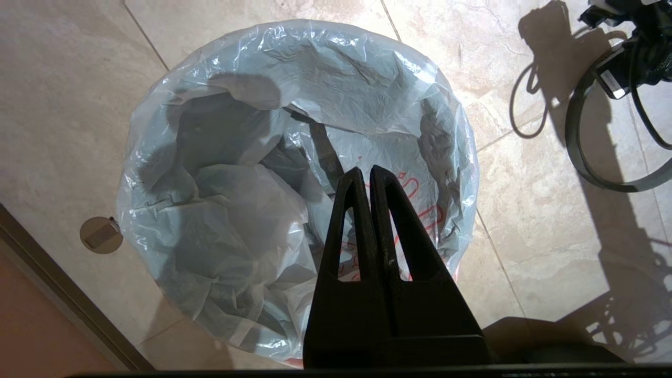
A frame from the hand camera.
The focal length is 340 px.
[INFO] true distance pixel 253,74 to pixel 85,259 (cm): 47.8
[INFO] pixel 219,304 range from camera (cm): 28.0
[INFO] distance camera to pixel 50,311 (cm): 47.4
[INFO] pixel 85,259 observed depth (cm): 52.3
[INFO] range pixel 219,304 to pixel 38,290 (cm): 37.6
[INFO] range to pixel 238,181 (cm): 33.3
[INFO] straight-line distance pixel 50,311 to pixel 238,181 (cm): 37.9
